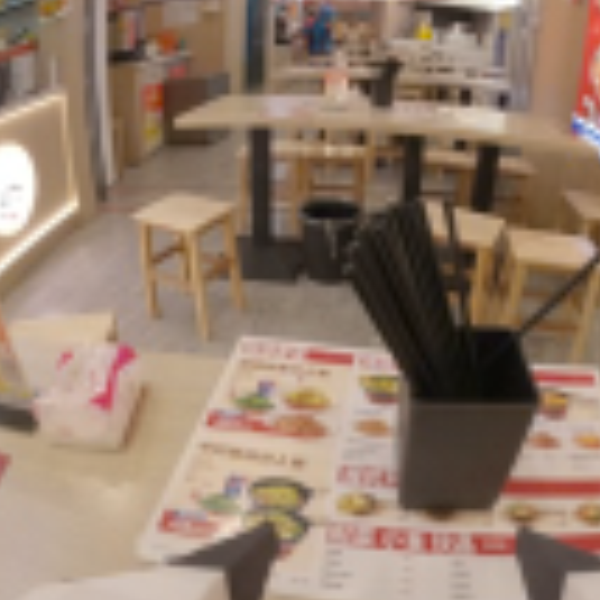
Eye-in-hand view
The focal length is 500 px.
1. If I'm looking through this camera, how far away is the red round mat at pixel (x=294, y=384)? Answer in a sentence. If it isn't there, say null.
null
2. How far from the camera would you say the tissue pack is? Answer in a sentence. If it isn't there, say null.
Looking through the camera, the tissue pack is about 1.4 feet away.
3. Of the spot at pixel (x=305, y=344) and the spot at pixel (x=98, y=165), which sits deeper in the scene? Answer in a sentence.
Comparing the spot at pixel (x=98, y=165) and the spot at pixel (x=305, y=344), the more distant object is the spot at pixel (x=98, y=165).
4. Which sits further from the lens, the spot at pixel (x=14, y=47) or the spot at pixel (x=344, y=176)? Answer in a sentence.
Out of the spot at pixel (x=344, y=176) and the spot at pixel (x=14, y=47), the one further from the camera is the spot at pixel (x=344, y=176).
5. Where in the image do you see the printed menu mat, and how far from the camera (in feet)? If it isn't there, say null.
(x=384, y=468), 1.3 feet
